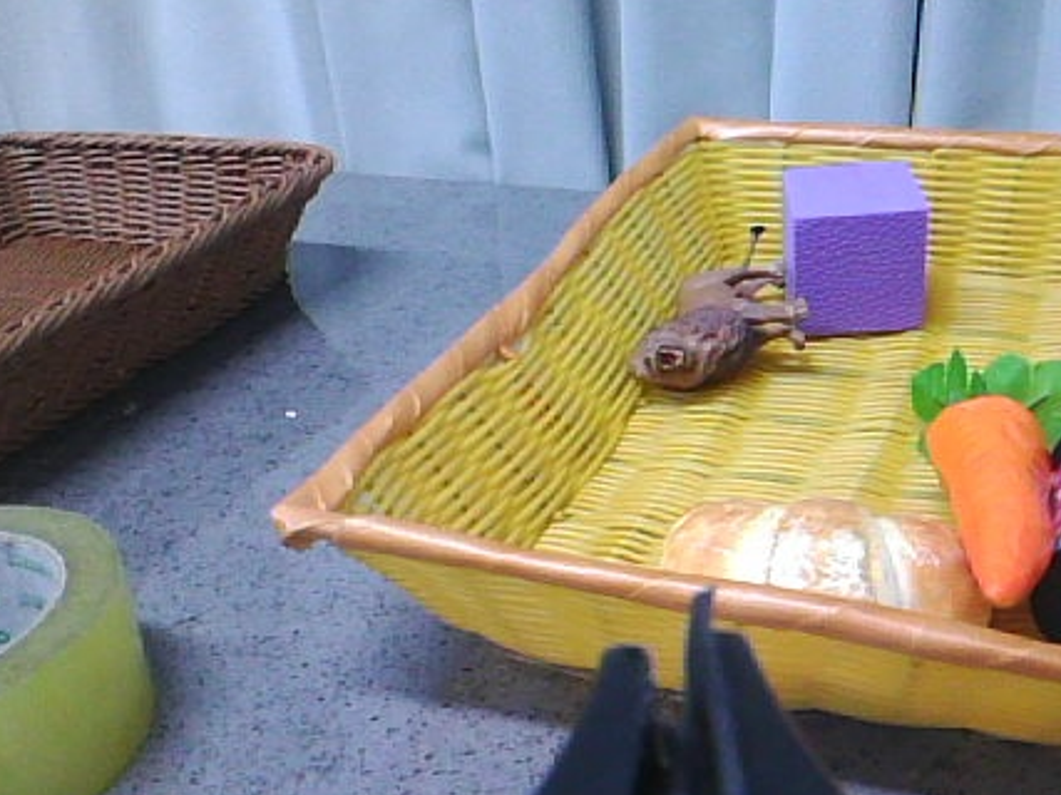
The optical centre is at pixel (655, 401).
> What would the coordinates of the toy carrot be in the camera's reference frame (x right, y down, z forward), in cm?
(11.4, 0.6, 40.7)
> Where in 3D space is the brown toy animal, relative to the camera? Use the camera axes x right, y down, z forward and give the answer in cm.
(2.0, -2.4, 51.4)
